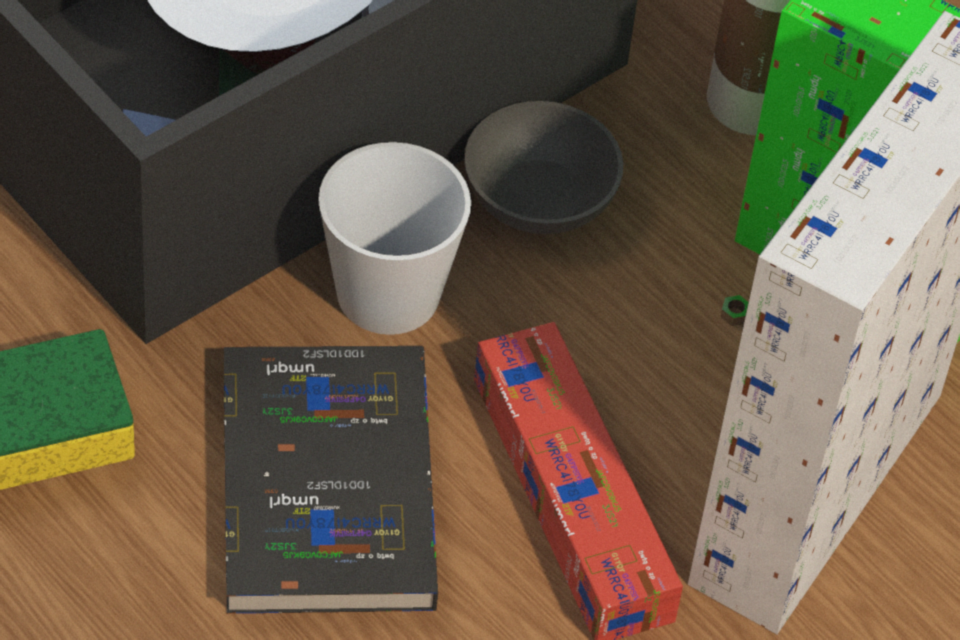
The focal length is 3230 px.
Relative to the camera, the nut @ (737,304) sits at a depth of 1.97 m.
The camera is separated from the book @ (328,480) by 1.85 m.
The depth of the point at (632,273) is 1.98 m.
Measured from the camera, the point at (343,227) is 1.94 m away.
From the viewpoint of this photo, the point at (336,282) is 1.93 m away.
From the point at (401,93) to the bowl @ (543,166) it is 0.14 m.
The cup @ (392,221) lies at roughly 1.95 m from the camera.
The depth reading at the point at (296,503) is 1.84 m.
